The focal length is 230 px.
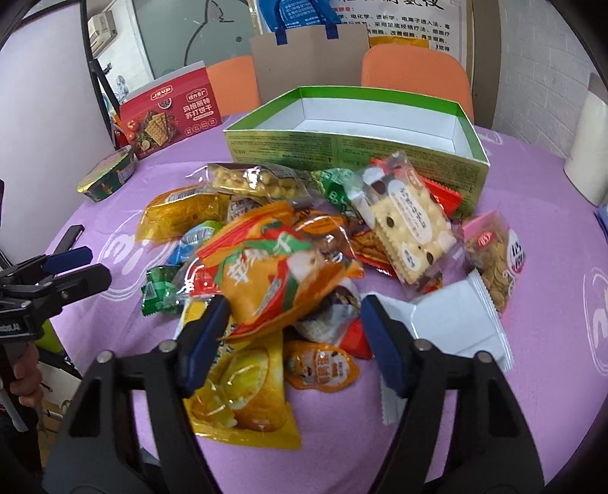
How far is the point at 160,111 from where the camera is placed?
374 mm

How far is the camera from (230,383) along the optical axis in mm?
95

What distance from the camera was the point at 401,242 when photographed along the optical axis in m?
0.125

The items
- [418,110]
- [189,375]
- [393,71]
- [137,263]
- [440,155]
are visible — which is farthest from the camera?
[393,71]

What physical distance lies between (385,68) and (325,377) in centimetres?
69.8

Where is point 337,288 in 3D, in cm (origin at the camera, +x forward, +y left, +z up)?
(11.5, -2.2, -2.4)

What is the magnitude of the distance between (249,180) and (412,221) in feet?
0.373

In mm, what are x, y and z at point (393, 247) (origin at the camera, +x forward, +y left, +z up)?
(126, -57, -4)

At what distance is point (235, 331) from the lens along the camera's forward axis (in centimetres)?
9.5

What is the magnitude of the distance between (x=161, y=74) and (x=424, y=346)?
1.625m

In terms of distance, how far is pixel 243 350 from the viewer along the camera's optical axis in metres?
0.108

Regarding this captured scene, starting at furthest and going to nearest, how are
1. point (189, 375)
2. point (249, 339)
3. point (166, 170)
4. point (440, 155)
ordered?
1. point (166, 170)
2. point (440, 155)
3. point (249, 339)
4. point (189, 375)

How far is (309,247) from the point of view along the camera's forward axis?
112mm

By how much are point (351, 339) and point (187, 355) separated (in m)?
0.084

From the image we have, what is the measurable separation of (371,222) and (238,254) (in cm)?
7.7

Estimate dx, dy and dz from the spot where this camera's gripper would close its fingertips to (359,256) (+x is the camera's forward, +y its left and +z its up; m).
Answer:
(0.027, -0.044, 0.026)

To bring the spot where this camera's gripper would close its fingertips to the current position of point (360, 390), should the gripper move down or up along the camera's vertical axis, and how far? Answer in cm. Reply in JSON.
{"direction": "down", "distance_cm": 4.9}

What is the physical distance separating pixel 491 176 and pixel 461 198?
0.138m

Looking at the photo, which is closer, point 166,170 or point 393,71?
point 166,170

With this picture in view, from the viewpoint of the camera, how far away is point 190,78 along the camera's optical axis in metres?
0.371

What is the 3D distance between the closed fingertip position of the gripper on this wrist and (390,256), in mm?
62

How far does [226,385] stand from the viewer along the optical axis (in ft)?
0.309

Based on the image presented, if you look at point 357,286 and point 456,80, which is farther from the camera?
point 456,80

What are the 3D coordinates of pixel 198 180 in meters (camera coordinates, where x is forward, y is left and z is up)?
(0.184, 0.082, 0.052)

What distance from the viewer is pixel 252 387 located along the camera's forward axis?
0.094 m

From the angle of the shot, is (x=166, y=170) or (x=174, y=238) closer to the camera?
(x=174, y=238)

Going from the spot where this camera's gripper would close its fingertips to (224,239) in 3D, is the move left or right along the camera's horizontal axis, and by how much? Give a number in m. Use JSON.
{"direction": "left", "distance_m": 0.040}
